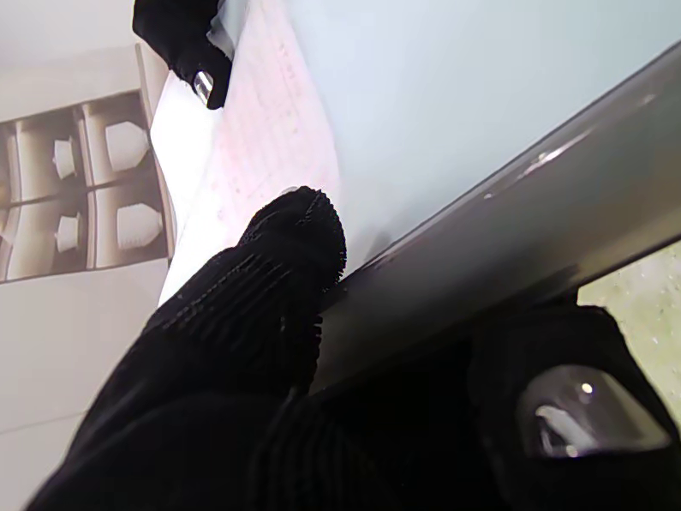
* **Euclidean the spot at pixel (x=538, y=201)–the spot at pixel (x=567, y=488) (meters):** 0.043
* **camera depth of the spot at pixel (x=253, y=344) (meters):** 0.074
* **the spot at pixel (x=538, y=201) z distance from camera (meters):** 0.077
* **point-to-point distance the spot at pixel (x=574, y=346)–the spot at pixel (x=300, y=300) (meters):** 0.045
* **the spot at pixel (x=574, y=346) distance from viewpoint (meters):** 0.068
